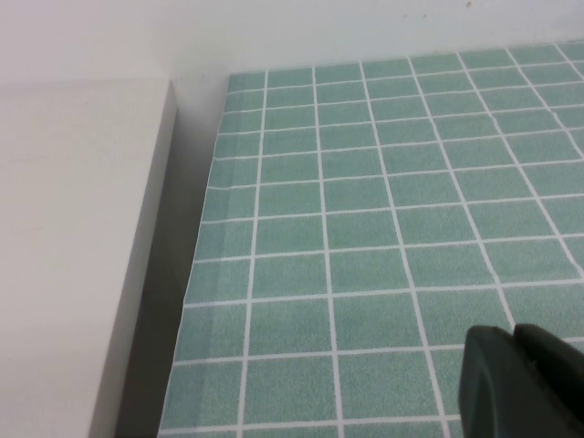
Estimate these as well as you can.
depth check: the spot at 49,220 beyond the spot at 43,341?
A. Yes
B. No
A.
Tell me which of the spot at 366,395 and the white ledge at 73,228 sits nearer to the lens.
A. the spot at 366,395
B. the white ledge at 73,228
A.
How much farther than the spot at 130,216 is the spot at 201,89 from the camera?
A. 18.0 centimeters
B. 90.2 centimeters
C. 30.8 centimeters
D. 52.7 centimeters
A.
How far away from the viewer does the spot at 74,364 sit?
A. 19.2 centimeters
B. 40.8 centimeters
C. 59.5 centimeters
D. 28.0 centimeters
D.
